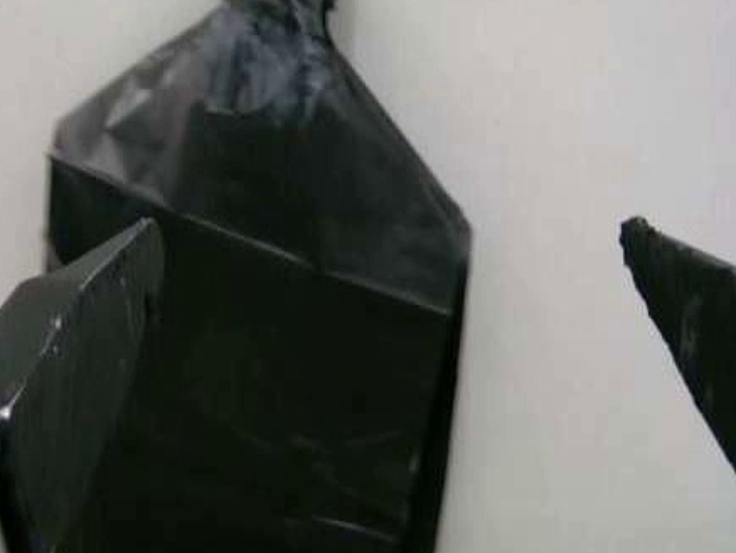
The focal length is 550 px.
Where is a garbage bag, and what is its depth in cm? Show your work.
Position in the image: (273, 461)
Edges: (50, 253), (469, 245)
Apparent size = √((469 - 50)² + (253 - 245)²) = 419 px
Actual size ≈ 30.8 cm
Distance = focal length × actual size / apparent size = 550 × 30.8 / 419 = 40.4 cm
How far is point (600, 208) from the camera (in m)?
0.38
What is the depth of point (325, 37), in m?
0.37
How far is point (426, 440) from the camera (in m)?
0.38
